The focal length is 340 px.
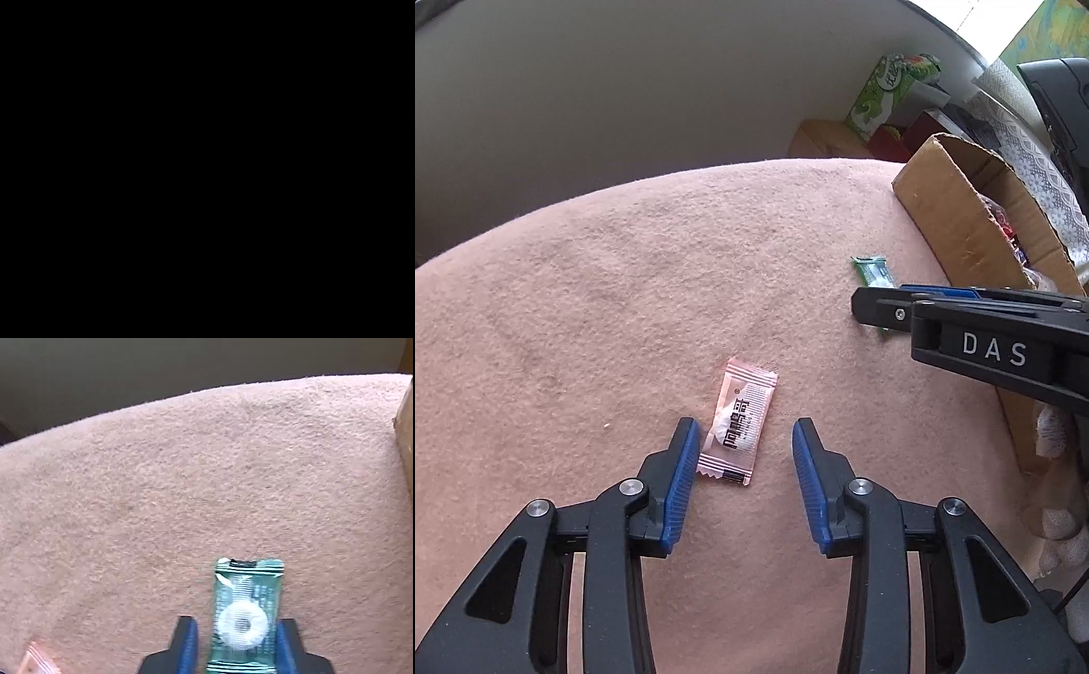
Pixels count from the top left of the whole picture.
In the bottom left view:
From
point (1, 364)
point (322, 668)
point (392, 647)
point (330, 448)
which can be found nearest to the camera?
point (322, 668)

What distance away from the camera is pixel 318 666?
87 mm

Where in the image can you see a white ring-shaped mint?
(245, 618)

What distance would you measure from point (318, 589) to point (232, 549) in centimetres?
3.8

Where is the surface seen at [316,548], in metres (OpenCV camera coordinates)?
(0.043, 0.016, 0.127)

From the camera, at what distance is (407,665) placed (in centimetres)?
10.2

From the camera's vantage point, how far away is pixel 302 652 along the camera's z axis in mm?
96

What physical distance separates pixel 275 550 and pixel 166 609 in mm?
50

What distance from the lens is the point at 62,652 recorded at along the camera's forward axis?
0.132 m

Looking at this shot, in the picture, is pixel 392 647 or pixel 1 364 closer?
pixel 392 647

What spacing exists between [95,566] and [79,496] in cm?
3.7

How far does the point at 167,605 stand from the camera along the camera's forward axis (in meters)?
0.130

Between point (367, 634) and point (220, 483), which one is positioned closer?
point (367, 634)

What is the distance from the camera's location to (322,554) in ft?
0.412

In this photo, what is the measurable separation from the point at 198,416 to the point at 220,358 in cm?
57.6

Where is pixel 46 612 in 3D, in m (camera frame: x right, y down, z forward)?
(-0.077, 0.048, 0.141)

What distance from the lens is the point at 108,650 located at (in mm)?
129

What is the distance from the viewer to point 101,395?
731 mm
